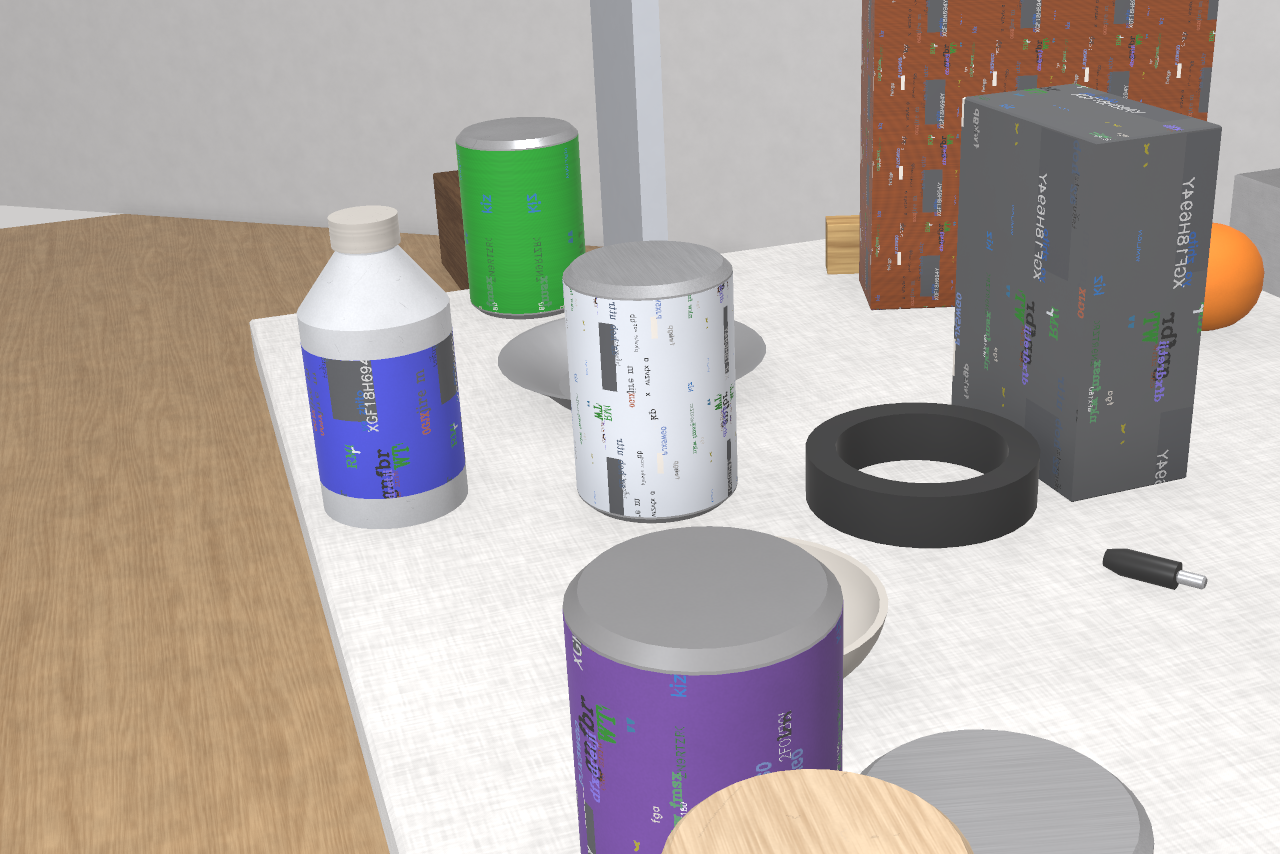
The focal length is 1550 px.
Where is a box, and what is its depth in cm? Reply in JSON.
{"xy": [1084, 279], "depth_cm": 64.6}
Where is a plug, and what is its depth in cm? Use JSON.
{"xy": [1151, 569], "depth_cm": 61.0}
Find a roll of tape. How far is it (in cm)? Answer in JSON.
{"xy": [922, 504], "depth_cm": 64.5}
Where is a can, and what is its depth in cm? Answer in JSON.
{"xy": [652, 379], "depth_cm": 65.4}
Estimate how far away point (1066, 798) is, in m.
0.438
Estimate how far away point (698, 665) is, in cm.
37.7
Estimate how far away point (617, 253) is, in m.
0.687
